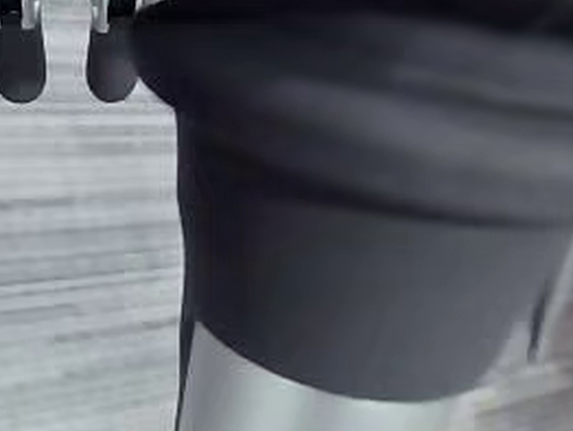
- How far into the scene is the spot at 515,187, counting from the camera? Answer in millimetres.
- About 67 mm.
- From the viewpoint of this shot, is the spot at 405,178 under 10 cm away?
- Yes.
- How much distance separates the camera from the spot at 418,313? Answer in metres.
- About 0.078 m.
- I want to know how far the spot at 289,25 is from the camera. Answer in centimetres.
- About 6.1 cm.
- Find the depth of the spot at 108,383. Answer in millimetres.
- About 632 mm.
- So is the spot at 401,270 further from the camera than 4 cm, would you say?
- Yes.
